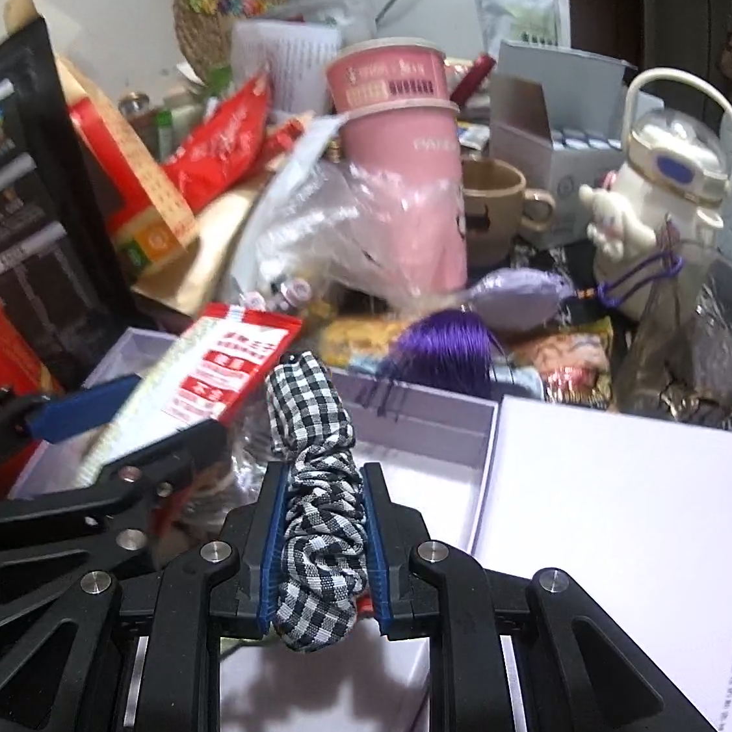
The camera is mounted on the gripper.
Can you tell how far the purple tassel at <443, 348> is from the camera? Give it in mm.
172 mm
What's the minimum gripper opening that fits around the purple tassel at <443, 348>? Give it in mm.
44 mm
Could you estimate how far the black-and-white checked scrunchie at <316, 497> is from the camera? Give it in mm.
109 mm
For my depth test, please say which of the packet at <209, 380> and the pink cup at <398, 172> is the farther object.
the pink cup
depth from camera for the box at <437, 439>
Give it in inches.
7.4 in
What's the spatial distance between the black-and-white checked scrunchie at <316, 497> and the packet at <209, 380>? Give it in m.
0.078 m
